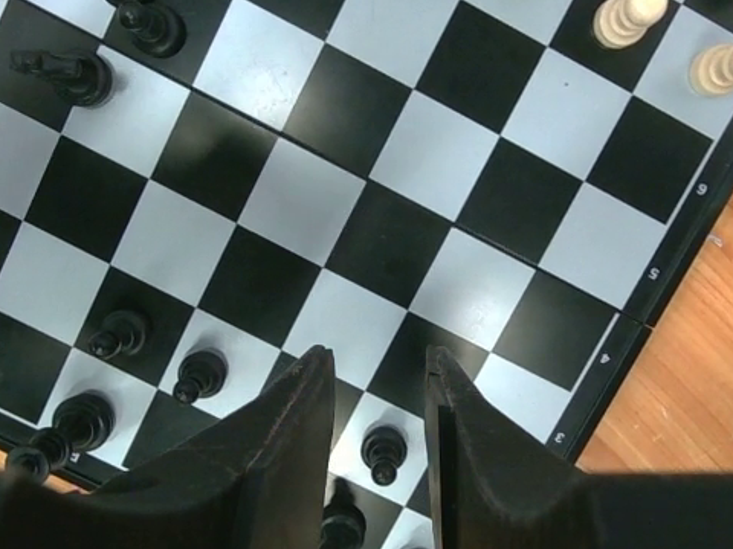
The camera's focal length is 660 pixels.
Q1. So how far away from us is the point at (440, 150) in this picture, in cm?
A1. 21.1 centimeters

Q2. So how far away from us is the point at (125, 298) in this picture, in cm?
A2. 22.3 centimeters

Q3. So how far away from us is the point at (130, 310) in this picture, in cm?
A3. 22.2 centimeters

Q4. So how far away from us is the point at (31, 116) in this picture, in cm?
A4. 21.6 centimeters

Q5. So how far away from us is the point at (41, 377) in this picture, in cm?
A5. 22.8 centimeters

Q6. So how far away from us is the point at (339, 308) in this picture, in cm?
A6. 22.0 centimeters

